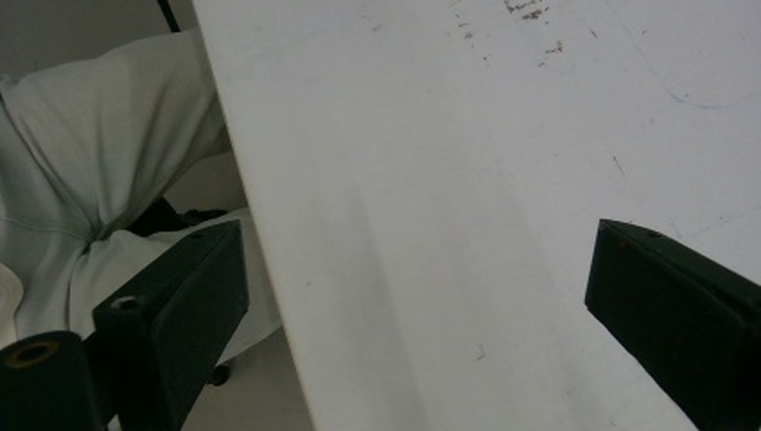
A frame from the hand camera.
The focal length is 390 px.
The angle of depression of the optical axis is 74°.
